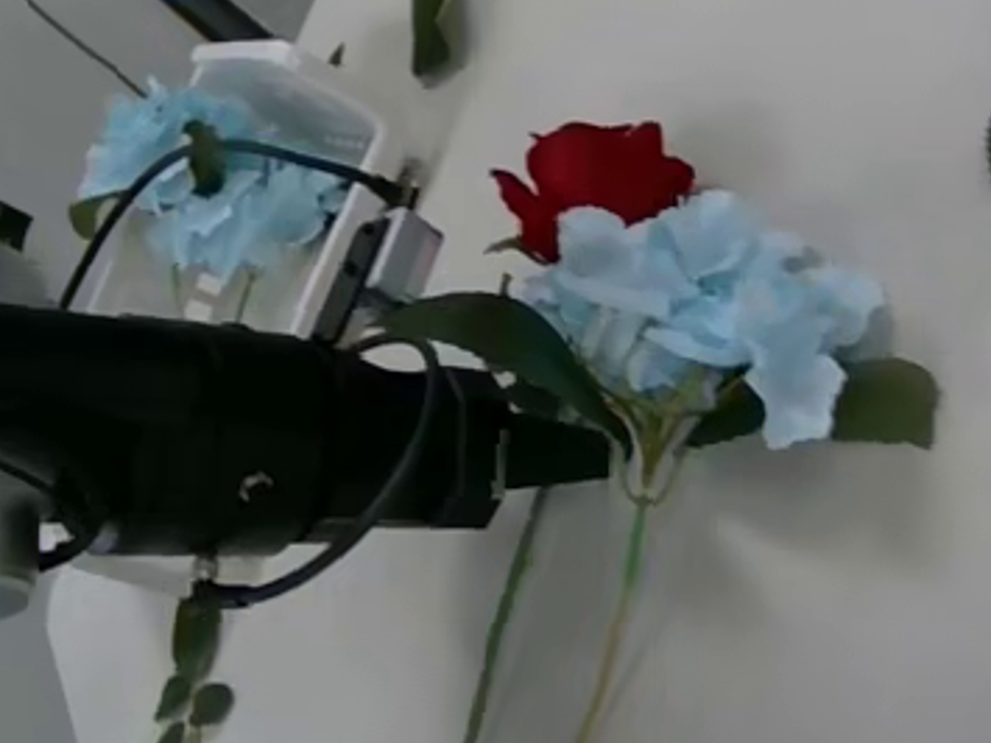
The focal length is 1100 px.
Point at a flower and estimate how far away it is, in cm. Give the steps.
Position in the image: (635, 168)
Endpoints: (511, 214), (663, 144)
Size in pixels = sqrt((663 - 511)^2 + (214 - 144)^2) = 167 px
Actual size: about 7.4 cm
Distance = focal length * actual size / size in pixels = 1100 * 7.4 / 167 = 48.7 cm
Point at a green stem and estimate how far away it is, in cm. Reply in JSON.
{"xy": [523, 560], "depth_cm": 50.2}
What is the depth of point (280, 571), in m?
0.70
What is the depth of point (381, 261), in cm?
46.0
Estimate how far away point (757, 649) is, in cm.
38.0
